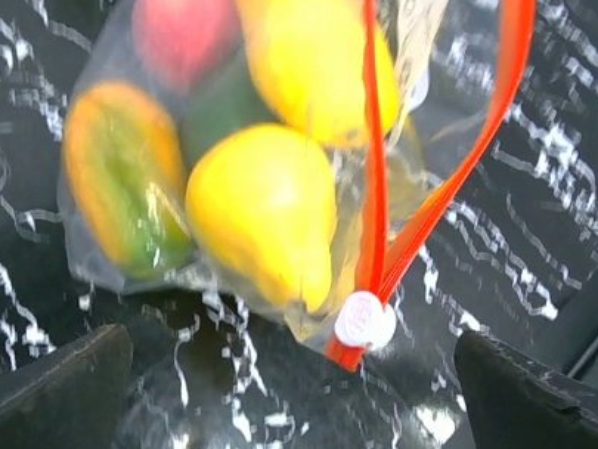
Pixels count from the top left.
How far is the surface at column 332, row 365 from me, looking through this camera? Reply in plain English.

The depth is 34.1 centimeters.

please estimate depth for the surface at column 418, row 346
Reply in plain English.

About 36.4 centimeters.

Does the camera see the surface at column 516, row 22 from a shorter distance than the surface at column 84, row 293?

yes

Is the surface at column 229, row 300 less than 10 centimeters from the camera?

no

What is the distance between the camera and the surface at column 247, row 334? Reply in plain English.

That's 33.5 centimeters.

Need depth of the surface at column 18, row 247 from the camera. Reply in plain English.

Depth: 31.9 centimeters.

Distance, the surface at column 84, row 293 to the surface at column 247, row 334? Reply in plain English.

Somewhere around 9.4 centimeters.

